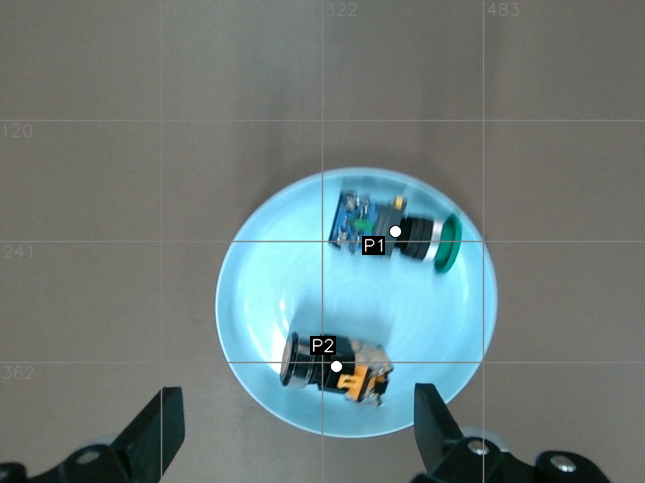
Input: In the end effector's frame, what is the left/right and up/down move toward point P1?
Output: Right 2.0 inches / up 2.5 inches
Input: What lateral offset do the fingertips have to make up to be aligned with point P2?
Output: Right 0.7 inches
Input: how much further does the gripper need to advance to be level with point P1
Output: Approx. 3.0 inches
